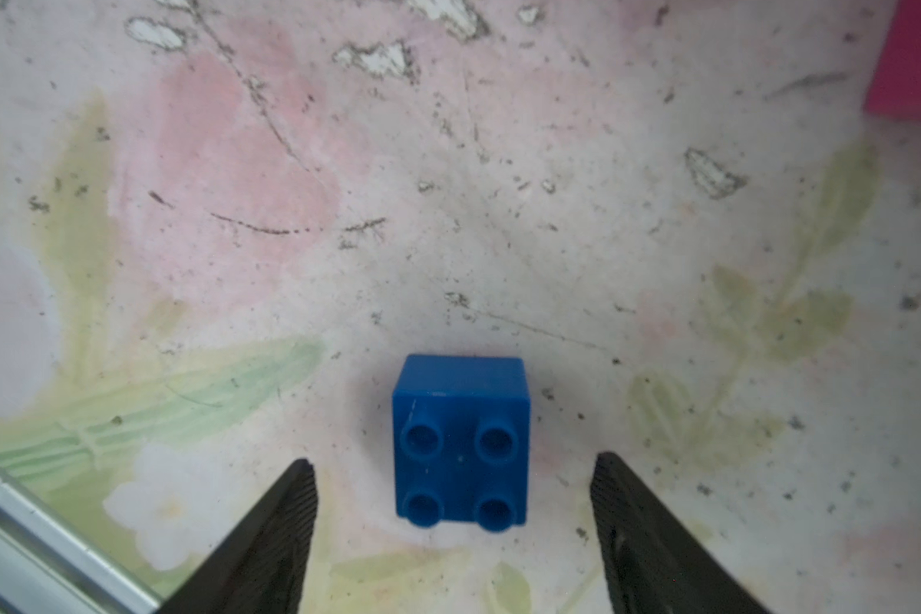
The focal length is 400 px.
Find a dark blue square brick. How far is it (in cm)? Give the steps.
Position in the image: (461, 399)
Edge pixels: (393, 441), (528, 445)
Apparent size = √((528 - 393)² + (445 - 441)²) = 135 px
Physical size ≈ 3.0 cm
Distance from the camera = focal length · physical size / apparent size = 400 · 3.0 / 135 = 8.9 cm
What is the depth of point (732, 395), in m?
0.103
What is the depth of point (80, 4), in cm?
9.9
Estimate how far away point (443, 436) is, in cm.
8.8
